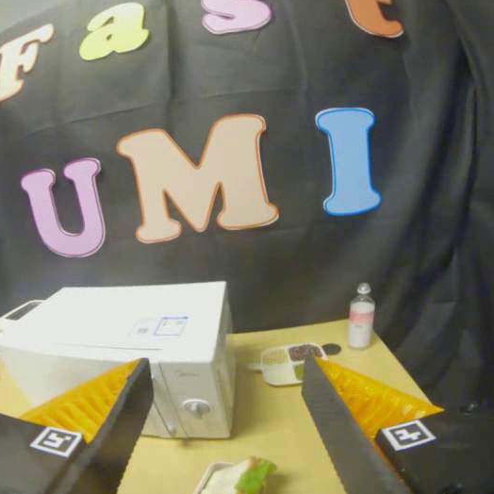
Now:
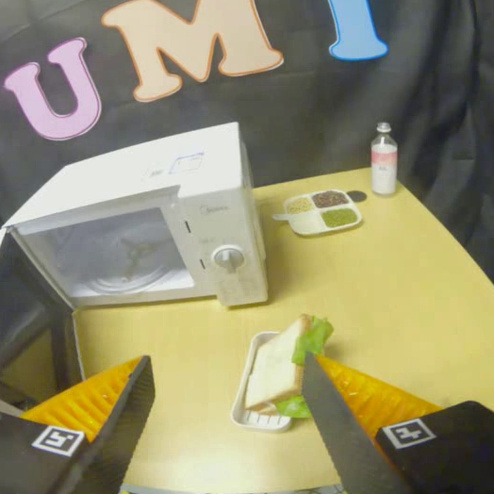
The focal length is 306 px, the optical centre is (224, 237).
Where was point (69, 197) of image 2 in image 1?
[63, 330]
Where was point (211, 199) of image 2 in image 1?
[185, 367]
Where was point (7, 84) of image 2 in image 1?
[23, 183]
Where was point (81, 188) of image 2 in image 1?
[75, 322]
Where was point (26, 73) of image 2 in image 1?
[42, 179]
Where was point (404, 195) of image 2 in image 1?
[378, 347]
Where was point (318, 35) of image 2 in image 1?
[315, 186]
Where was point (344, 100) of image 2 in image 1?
[332, 253]
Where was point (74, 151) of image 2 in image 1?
[76, 270]
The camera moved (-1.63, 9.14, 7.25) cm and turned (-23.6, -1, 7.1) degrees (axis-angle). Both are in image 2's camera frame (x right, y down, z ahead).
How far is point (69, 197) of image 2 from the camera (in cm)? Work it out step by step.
In image 1: (63, 330)
Lens distortion: too large to triangulate
Depth ≈ 44.9 cm
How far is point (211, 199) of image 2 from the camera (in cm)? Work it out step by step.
In image 1: (185, 367)
Lens distortion: too large to triangulate
Depth ≈ 36.0 cm
